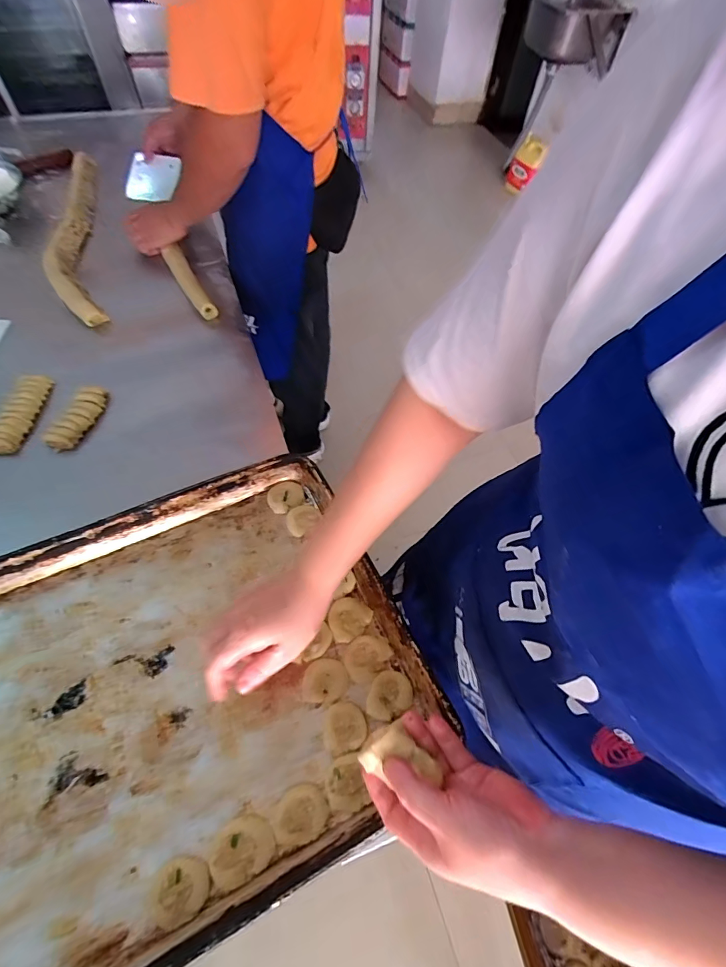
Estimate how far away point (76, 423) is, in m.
0.642
